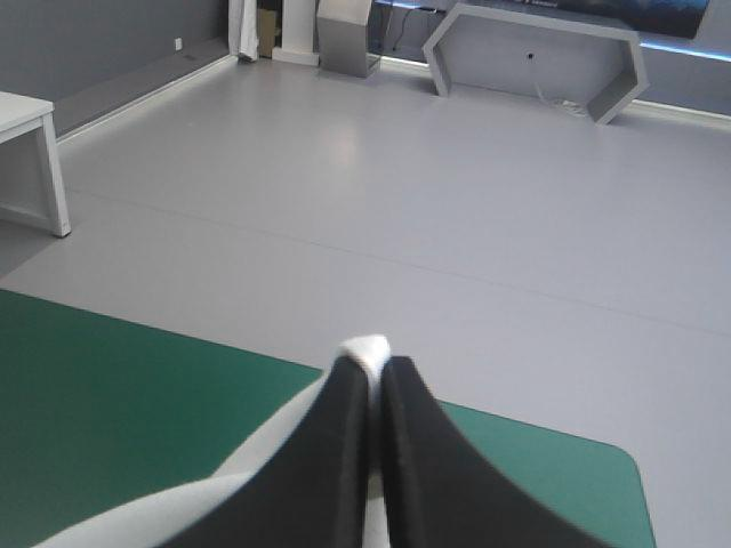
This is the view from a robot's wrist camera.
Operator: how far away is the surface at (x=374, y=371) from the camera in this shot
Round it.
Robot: Around 0.11 m
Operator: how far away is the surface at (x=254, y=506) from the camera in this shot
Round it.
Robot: Around 0.07 m
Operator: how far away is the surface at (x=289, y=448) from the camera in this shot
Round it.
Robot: Around 0.08 m
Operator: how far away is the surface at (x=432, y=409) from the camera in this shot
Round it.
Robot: Around 0.09 m
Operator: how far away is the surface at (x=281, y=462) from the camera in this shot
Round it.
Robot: Around 0.08 m
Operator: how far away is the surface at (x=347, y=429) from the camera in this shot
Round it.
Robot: Around 0.09 m
